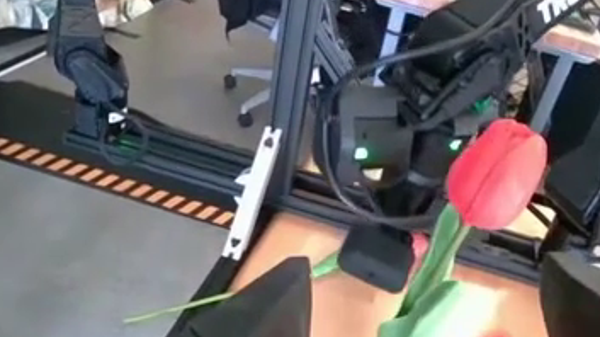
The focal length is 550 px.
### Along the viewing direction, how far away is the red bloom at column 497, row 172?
about 9in

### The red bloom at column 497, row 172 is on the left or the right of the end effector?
right

